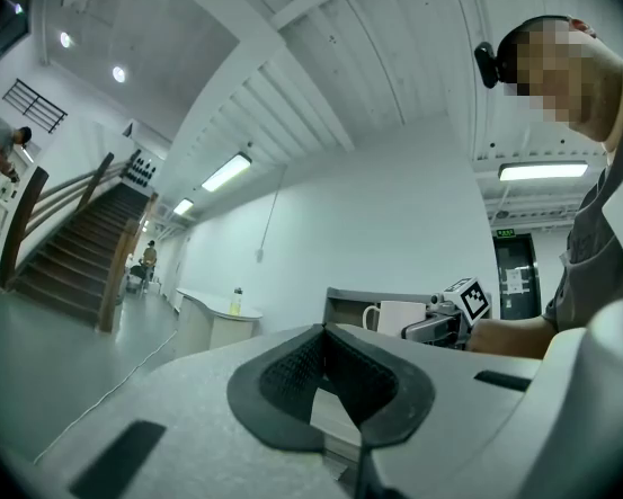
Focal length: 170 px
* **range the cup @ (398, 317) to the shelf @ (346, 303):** 83.0 cm
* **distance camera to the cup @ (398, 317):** 26.8 cm
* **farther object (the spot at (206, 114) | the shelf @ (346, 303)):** the spot at (206, 114)
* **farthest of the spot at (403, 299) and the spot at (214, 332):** the spot at (214, 332)
